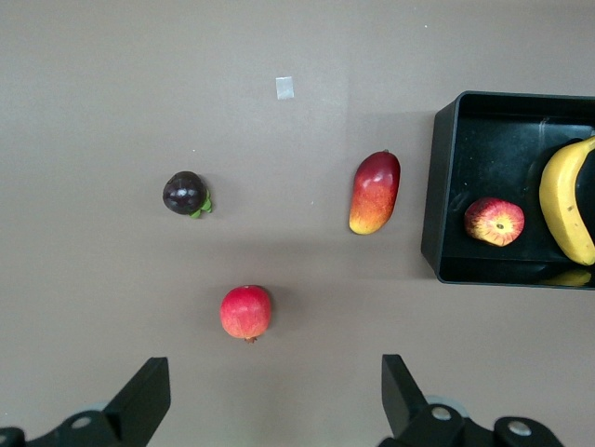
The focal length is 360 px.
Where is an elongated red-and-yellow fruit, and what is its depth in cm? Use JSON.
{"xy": [376, 179], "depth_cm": 49.1}
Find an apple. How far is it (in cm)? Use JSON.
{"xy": [495, 221], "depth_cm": 49.2}
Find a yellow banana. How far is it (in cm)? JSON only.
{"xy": [564, 223], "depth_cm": 51.7}
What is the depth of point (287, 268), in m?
0.57
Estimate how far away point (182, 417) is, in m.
0.63
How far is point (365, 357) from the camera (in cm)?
60.2
